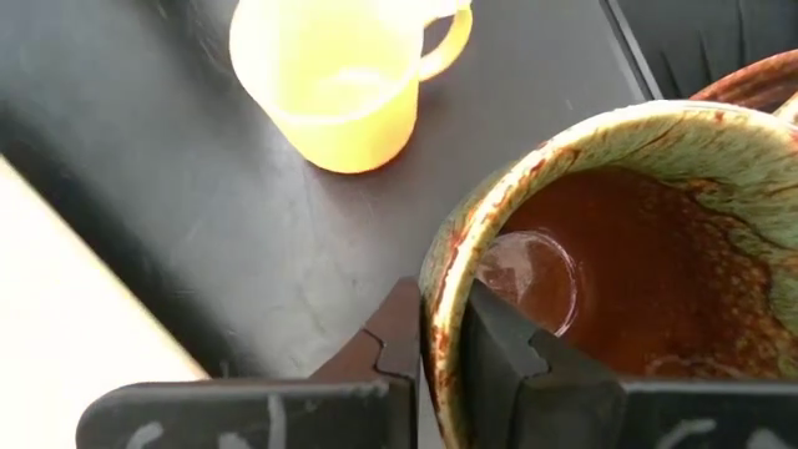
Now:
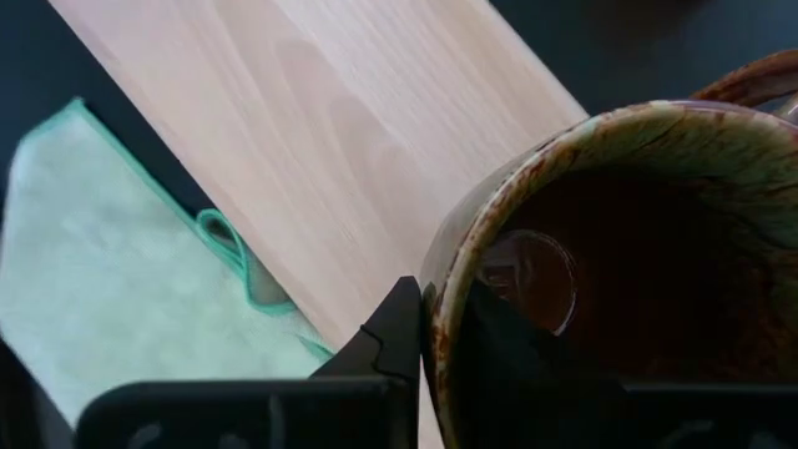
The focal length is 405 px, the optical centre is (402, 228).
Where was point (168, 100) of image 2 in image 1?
out of view
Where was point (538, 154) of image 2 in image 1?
moved
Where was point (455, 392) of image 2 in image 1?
on the gripper
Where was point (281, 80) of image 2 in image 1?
out of view
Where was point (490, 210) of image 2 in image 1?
moved
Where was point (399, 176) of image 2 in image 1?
out of view
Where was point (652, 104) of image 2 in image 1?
moved
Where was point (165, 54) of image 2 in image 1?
out of view
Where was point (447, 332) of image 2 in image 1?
on the gripper
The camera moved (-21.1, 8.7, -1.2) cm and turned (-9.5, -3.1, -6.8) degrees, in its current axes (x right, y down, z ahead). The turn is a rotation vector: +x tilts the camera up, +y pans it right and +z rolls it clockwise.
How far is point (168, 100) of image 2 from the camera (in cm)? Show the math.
Same point in image 1: out of view, so can't triangulate
Depth ~ 23.9 cm
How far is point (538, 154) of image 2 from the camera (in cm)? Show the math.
Same point in image 1: it moved, so can't triangulate
Depth ~ 8.1 cm
